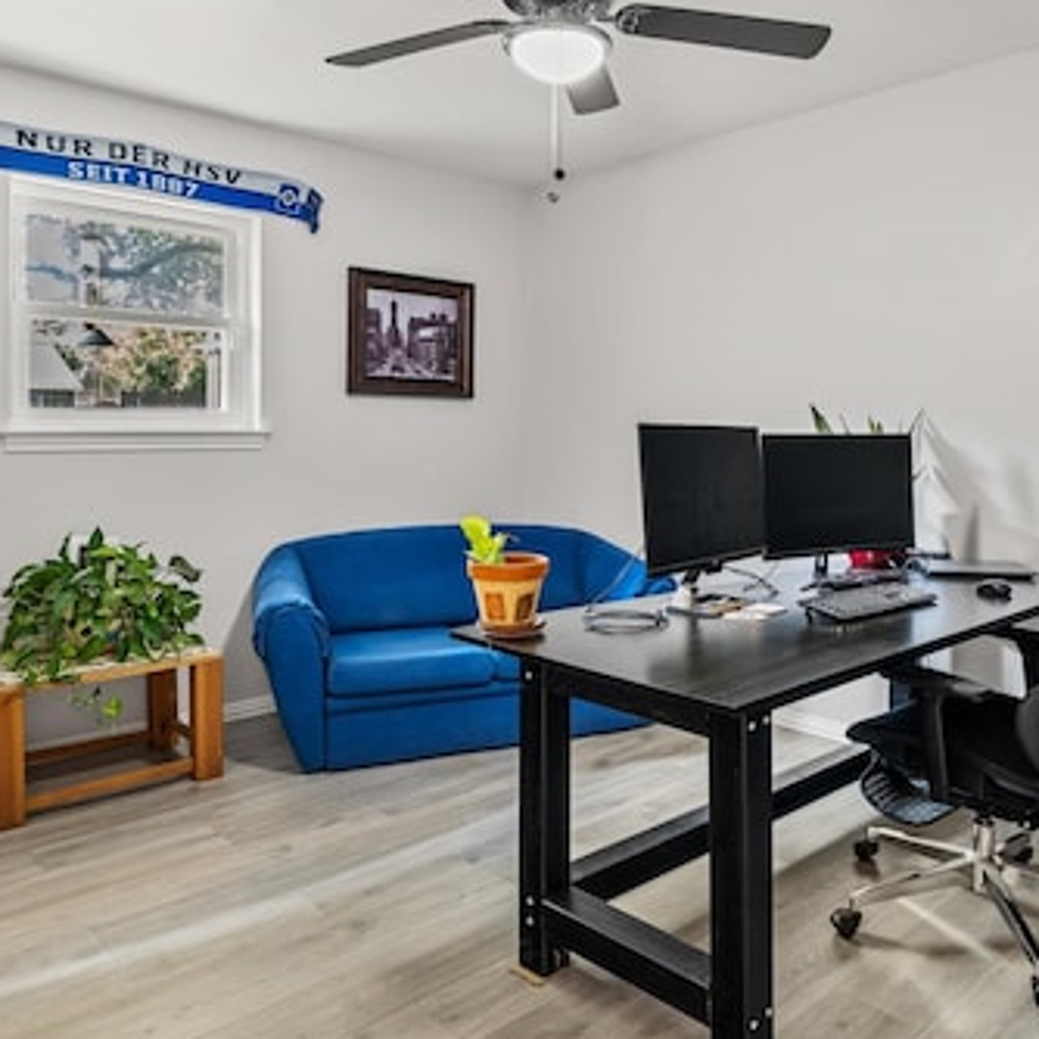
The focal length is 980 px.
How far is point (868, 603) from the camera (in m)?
2.654
